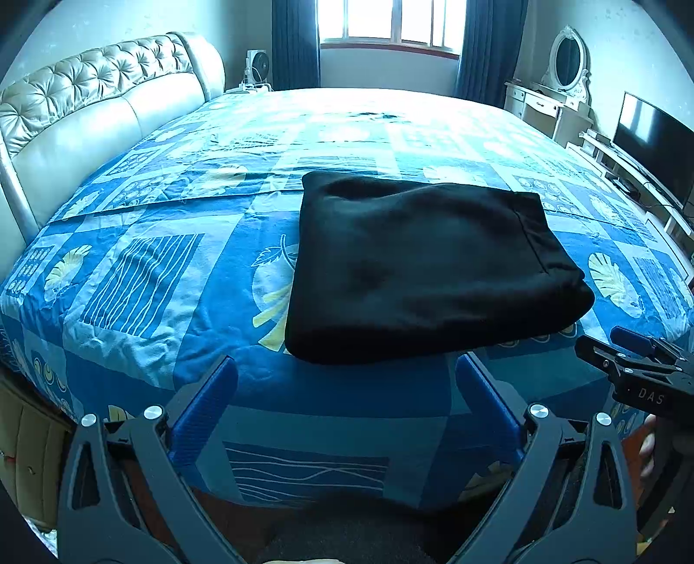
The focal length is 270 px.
viewer distance to the folded black fleece pants at (427,269) = 207 mm
the surface at (240,120) compared to the blue patterned bedspread at (143,278), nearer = The blue patterned bedspread at (143,278)
the surface at (169,127) depth beyond the surface at (131,206) = 457 mm
depth reading for the surface at (189,243) = 301 mm
